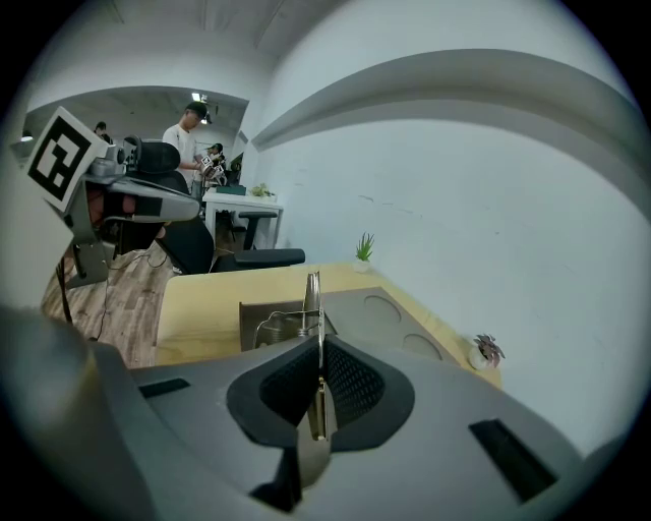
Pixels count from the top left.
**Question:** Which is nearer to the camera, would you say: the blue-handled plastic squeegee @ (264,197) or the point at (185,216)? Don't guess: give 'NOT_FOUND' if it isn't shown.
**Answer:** NOT_FOUND

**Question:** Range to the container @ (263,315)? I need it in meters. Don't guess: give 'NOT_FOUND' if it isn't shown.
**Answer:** The z-distance from the camera to the container @ (263,315) is 0.242 metres.

